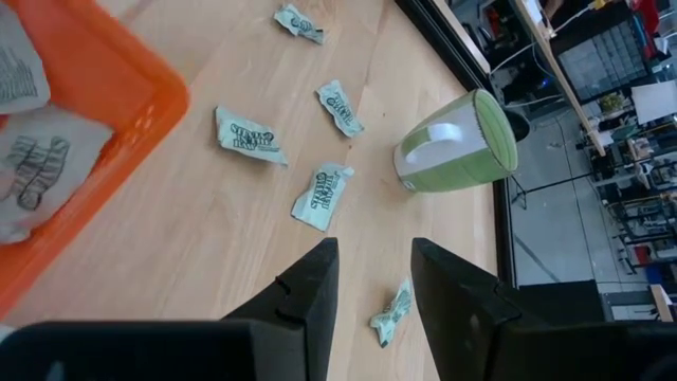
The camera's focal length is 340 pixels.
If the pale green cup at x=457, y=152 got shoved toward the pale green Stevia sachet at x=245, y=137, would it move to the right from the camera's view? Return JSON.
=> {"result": "no"}
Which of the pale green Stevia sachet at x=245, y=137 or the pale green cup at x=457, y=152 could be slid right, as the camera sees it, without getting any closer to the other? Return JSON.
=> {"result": "the pale green cup"}
